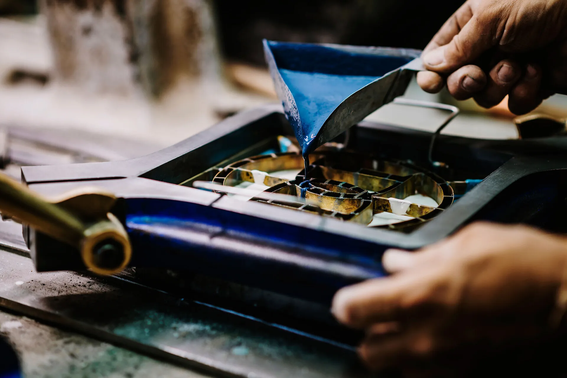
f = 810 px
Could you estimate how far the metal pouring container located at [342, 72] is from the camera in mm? 700mm
